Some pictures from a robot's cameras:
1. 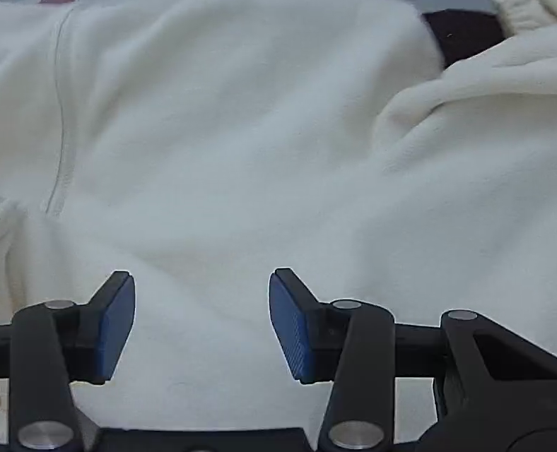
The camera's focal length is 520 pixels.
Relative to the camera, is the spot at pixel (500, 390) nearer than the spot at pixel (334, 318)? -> yes
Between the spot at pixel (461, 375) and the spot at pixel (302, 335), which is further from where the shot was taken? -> the spot at pixel (302, 335)
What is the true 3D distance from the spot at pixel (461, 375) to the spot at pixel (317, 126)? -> approx. 18.6 cm
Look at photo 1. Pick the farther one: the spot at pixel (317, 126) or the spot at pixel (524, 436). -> the spot at pixel (317, 126)
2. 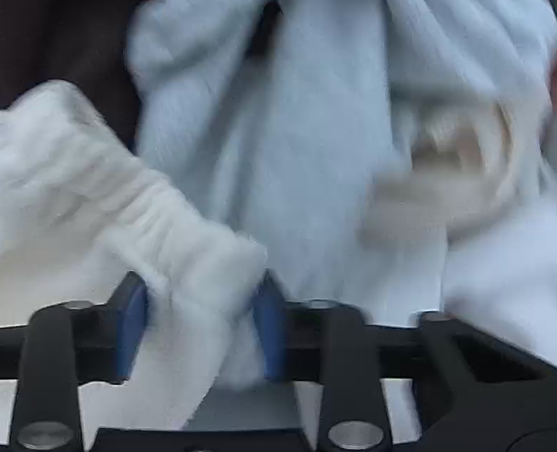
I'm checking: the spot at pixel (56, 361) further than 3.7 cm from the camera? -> yes
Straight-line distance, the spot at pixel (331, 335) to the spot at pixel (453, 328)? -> approx. 2.4 cm
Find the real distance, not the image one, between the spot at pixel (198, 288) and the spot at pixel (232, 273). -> approx. 0.9 cm
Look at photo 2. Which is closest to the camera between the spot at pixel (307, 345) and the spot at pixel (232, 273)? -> the spot at pixel (307, 345)
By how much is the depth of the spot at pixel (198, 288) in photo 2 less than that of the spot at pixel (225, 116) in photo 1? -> 12.9 cm
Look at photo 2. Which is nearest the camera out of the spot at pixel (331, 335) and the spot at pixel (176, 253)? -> the spot at pixel (331, 335)
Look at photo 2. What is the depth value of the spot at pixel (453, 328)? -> approx. 9.5 cm
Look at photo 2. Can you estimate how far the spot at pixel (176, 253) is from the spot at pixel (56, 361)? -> approx. 5.8 cm
